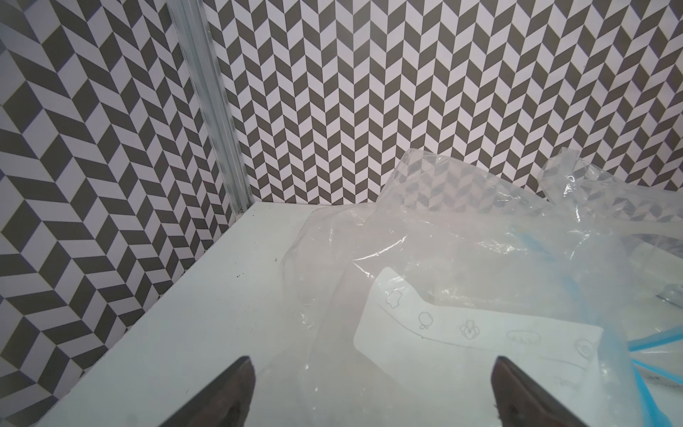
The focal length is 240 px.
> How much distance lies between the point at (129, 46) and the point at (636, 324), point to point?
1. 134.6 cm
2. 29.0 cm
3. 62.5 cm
3
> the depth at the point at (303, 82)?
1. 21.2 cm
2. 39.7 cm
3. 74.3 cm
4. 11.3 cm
2
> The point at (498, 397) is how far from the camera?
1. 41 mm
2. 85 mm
2
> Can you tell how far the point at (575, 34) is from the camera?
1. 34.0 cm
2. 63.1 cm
1
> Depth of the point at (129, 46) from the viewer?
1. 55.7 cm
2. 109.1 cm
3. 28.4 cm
3
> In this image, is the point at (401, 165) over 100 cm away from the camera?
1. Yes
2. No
2
